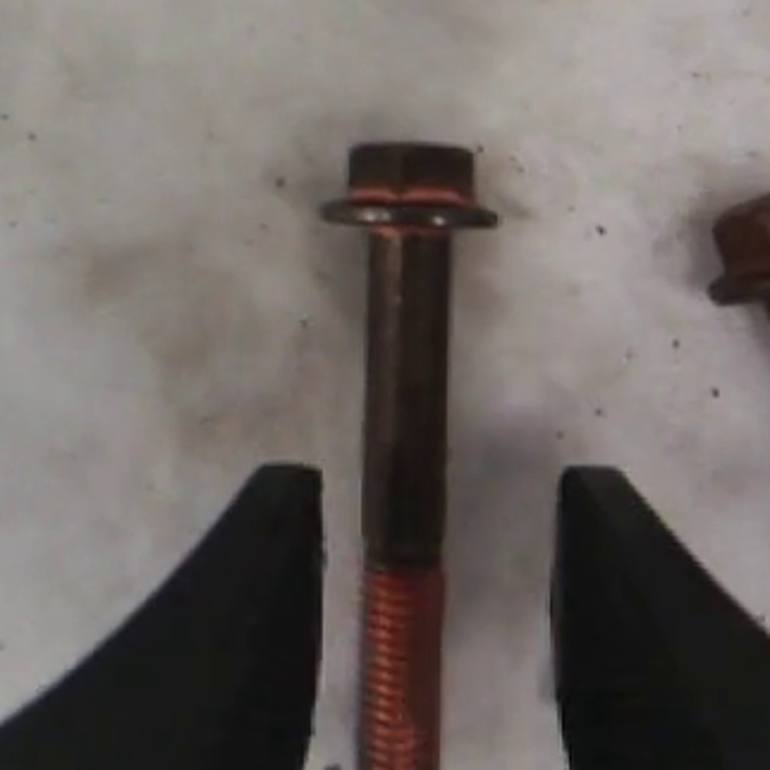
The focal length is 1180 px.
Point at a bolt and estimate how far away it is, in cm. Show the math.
Pixel: (407, 190)
Endpoints: (405, 144), (439, 695)
Span in the image = sqrt((439 - 405)**2 + (695 - 144)**2) = 552 px
Physical span ~ 6.2 cm
Depth = focal length * physical span / span in the image = 1180 * 6.2 / 552 = 13.3 cm
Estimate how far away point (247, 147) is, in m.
0.14
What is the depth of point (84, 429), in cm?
14.0
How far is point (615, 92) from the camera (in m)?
0.15
